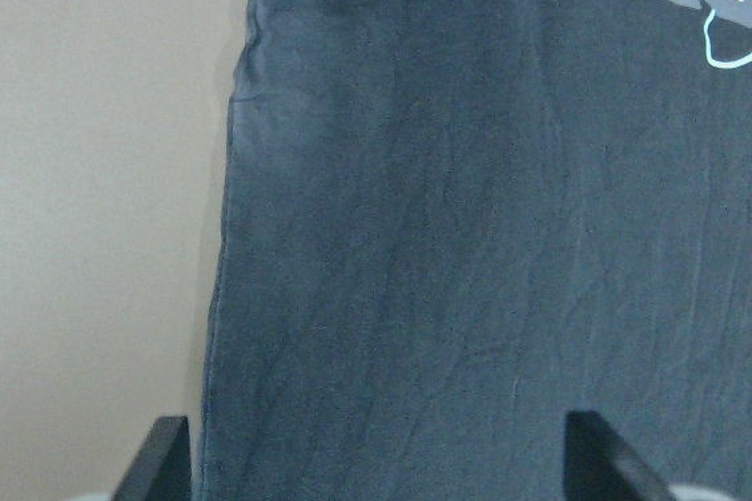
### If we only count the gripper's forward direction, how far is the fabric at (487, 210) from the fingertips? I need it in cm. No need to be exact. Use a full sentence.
The fingertips would draw level with the fabric at (487, 210) after a forward move of 14 cm.

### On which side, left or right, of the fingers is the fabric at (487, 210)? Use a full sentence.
To grasp the fabric at (487, 210), the jaws have to slide right.

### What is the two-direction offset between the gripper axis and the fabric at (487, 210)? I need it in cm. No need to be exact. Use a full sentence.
The sideways and vertical offset from the gripper's axis to the fabric at (487, 210) is 6 cm right and 4 cm up.

